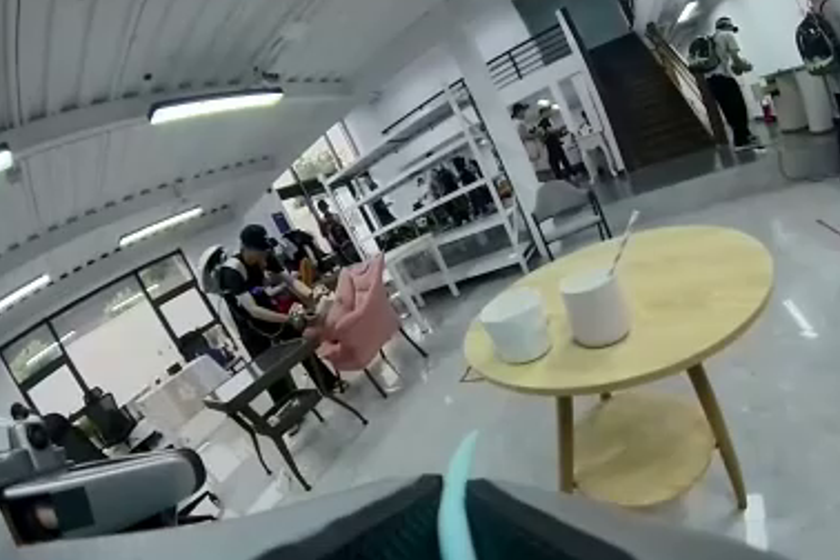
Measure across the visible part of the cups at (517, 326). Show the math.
True size ≈ 8.6 cm
Edges: (493, 339), (544, 313)
Size in the image = √((544 - 493)² + (339 - 313)²) = 57 px
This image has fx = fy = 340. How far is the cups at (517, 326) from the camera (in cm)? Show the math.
Distance = focal length · true size / size in the image = 340 · 8.6 / 57 = 51.3 cm
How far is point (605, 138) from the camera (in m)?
4.566
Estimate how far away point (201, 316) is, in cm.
552.5
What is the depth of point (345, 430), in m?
2.174
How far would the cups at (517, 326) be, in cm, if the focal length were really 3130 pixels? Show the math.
Distance = focal length · true size / size in the image = 3130 · 8.6 / 57 = 472.2 cm
